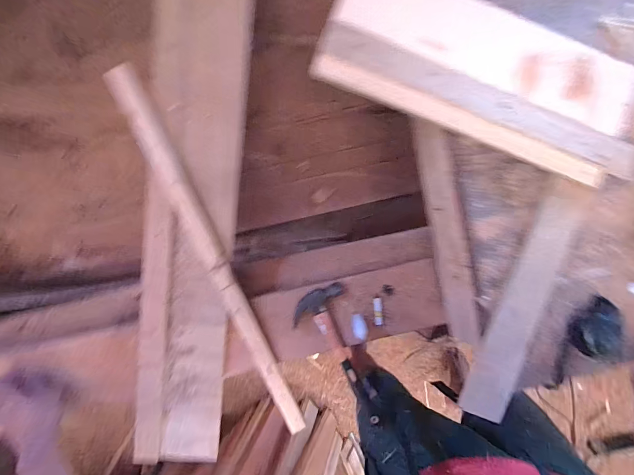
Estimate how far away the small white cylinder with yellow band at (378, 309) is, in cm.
59.0
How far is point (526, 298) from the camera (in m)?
0.43
